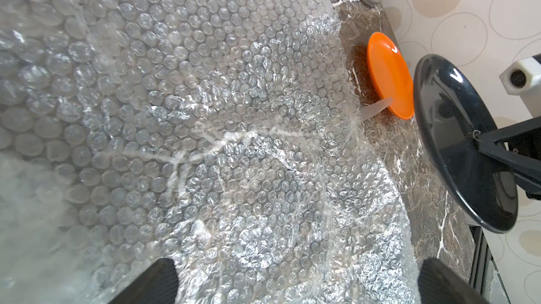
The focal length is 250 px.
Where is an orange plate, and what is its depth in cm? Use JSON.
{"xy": [391, 76], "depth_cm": 44.8}
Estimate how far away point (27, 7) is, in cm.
14.2
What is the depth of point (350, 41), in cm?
40.1
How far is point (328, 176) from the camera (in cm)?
27.8
